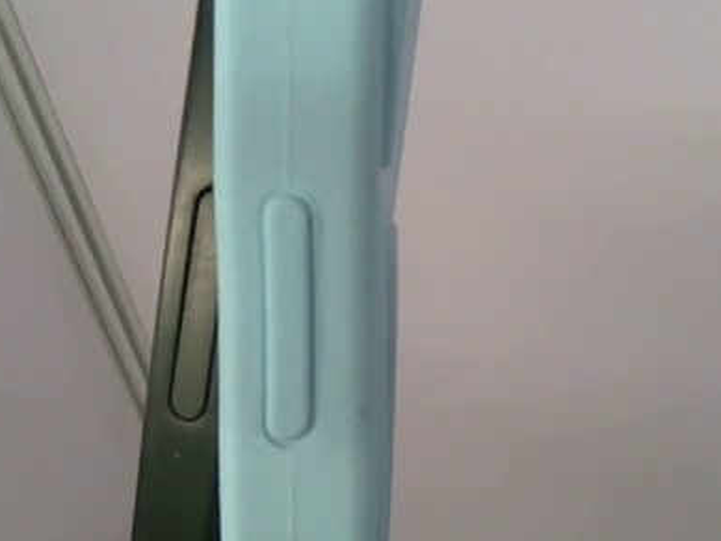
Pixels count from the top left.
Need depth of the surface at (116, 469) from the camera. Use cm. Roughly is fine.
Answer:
The surface at (116, 469) lies at roughly 78 centimetres from the camera.
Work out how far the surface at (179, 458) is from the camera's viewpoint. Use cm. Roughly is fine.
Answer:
The distance from the camera to the surface at (179, 458) is 7 centimetres.
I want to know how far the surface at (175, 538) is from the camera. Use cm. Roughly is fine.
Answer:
The surface at (175, 538) appears at a camera distance of 7 centimetres.
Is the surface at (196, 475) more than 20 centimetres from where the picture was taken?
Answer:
No.
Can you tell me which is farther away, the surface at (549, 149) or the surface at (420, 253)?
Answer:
Out of the surface at (549, 149) and the surface at (420, 253), the one further from the camera is the surface at (420, 253).
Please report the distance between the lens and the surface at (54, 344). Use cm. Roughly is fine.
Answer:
As far as I can tell, the surface at (54, 344) is 72 centimetres from the camera.
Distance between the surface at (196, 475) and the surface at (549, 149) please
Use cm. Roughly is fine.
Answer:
The 3D distance between the surface at (196, 475) and the surface at (549, 149) comes to 36 centimetres.
